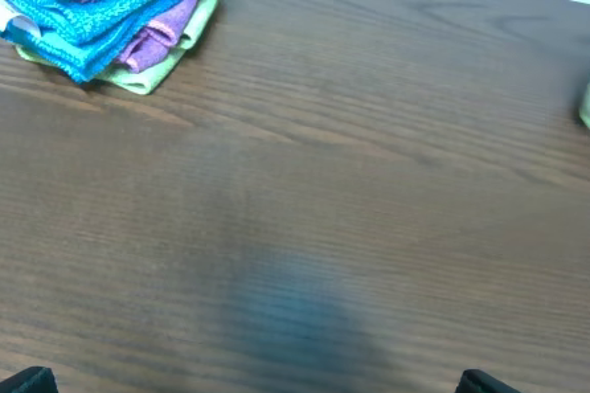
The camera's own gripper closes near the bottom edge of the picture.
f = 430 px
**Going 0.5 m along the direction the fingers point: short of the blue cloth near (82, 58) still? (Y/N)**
N.

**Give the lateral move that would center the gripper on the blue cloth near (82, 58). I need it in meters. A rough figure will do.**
0.10 m left, roughly.

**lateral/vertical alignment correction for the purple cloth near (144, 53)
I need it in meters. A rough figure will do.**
Move 0.07 m left and 0.06 m up to align with the purple cloth near (144, 53).

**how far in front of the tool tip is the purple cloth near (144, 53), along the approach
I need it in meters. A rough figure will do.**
That'd be 0.25 m.

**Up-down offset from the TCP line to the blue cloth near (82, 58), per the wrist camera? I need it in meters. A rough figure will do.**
It's 0.06 m up.

